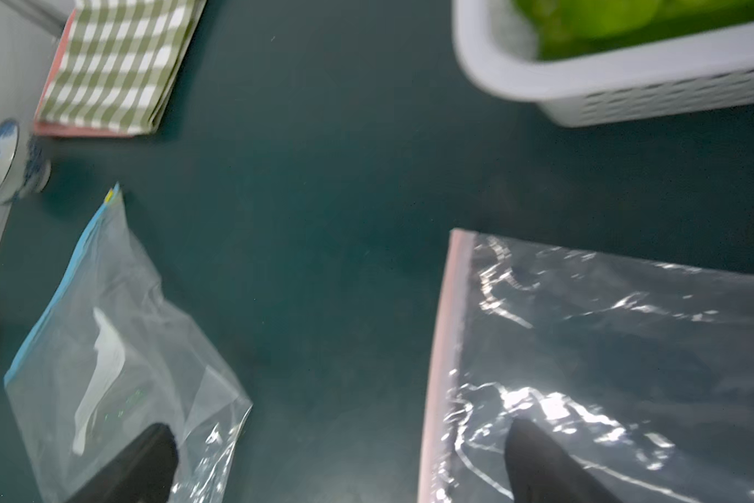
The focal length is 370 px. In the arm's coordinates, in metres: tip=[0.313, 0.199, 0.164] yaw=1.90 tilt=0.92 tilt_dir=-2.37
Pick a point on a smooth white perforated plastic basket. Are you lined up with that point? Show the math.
Smooth white perforated plastic basket: at (600, 81)
Where the gripper would land, going straight down: (462, 406)
Gap right in the picture ≈ 0.082 m
Gap up in the picture ≈ 0.116 m
Picture right, in the arm's axes = (cos(yaw), sin(yaw)) = (cos(1.90), sin(1.90)) = (-0.323, 0.946)
Picture up, in the arm's axes = (-sin(yaw), cos(yaw)) = (-0.946, -0.323)
Move = gap right × picture right + gap up × picture up = 0.082 × (-0.323, 0.946) + 0.116 × (-0.946, -0.323) = (-0.136, 0.040) m
Target = tip + move = (0.313, 0.199) + (-0.136, 0.040) = (0.177, 0.239) m
Distance to move = √((-0.136)² + 0.040²) = 0.142 m
Lined up (within 0.02 m)? 0.142 ≥ 0.02, so no
